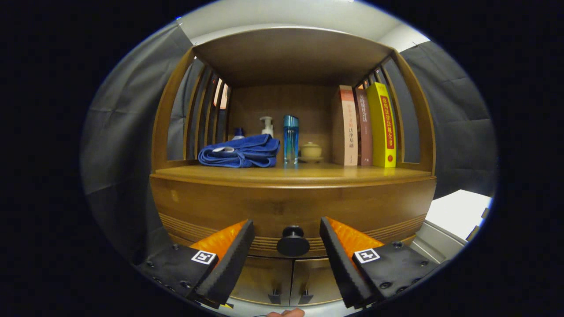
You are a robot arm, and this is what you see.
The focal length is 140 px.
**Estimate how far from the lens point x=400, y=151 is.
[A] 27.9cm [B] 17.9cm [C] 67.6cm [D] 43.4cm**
A

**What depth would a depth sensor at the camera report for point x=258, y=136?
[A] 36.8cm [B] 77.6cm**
A

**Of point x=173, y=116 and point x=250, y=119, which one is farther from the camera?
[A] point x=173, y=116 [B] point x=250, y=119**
A

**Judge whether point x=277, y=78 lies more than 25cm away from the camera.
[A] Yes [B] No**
A

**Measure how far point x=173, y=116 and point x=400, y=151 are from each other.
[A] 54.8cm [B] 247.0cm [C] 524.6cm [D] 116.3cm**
D

